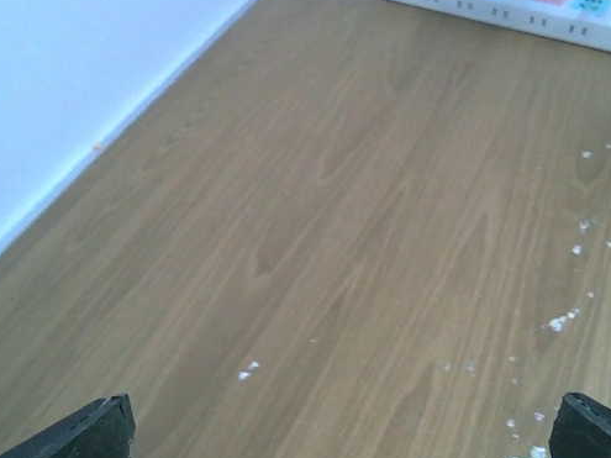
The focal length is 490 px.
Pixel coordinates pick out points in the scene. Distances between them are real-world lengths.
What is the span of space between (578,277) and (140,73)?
1.584ft

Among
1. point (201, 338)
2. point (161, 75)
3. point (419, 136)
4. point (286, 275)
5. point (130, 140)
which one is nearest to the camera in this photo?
point (201, 338)

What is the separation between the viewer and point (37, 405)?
1.115 feet

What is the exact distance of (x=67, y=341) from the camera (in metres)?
0.37

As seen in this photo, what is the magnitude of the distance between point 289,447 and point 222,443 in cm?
4.3

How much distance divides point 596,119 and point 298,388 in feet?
1.18

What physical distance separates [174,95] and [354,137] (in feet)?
0.71

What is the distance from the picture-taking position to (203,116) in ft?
1.69

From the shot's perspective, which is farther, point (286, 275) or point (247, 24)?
point (247, 24)

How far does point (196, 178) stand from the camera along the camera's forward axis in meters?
0.46

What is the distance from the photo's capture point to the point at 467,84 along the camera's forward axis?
48.6 cm

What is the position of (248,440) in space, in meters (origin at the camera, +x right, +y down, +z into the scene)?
(-0.036, 0.134, 0.302)

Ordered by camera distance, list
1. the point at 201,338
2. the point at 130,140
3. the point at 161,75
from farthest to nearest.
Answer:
the point at 161,75
the point at 130,140
the point at 201,338

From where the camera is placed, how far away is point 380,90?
49.9cm

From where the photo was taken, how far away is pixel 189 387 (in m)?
0.33

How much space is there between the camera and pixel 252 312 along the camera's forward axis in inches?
14.17

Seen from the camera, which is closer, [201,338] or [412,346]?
[412,346]

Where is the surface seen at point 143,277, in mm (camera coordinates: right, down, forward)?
(-130, 39, 396)

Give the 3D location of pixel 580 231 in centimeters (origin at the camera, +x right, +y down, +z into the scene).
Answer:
(21.2, 0.2, 35.9)

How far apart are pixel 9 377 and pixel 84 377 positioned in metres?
0.06

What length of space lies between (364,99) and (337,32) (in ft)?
0.43

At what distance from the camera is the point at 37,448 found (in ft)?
0.24

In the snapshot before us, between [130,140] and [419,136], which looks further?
[130,140]
